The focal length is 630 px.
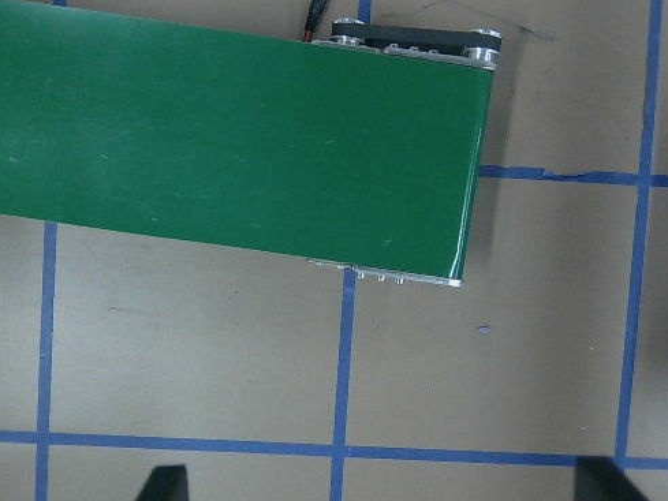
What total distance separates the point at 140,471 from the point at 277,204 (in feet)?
0.865

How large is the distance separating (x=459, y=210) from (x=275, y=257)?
0.518 feet

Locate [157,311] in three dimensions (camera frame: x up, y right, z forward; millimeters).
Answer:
(-50, -145, 519)

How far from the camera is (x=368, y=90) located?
0.441 metres

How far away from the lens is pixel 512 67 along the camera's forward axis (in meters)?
0.510

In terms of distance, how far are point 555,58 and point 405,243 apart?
210 millimetres

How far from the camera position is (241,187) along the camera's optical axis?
0.443 meters

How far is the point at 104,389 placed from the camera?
524mm

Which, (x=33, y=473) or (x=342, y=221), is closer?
(x=342, y=221)

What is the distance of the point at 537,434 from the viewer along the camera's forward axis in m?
0.537

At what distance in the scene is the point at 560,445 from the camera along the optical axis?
53.8cm

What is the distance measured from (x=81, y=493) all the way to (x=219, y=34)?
38.8 cm

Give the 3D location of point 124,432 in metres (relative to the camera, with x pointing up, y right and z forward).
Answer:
(-0.151, -0.173, 0.527)

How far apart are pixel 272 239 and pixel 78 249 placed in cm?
17.7

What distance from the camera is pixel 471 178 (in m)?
0.447

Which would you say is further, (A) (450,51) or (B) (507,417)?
(B) (507,417)

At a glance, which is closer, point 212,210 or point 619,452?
point 212,210

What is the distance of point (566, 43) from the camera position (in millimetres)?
510

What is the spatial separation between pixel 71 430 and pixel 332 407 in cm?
21.7

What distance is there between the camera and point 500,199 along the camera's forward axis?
519 mm

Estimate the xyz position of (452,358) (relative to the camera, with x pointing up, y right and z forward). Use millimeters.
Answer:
(-90, 99, 529)
